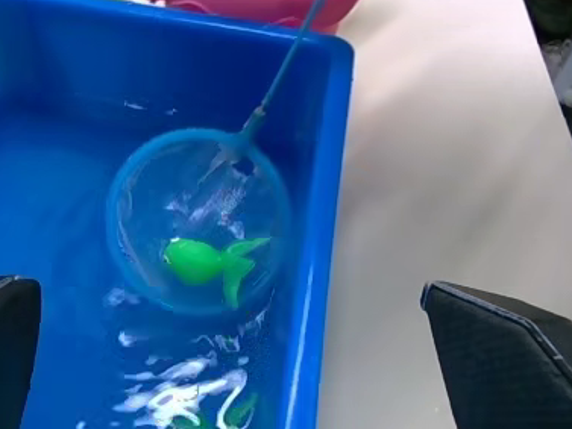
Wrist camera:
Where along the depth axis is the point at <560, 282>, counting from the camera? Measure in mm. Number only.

289

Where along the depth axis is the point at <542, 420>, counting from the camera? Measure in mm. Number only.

69

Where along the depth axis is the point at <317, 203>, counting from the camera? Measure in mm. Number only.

194

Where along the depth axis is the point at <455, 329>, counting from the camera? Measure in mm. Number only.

92

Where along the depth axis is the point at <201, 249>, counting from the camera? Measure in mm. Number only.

218

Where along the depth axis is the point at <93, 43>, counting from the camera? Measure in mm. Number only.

263

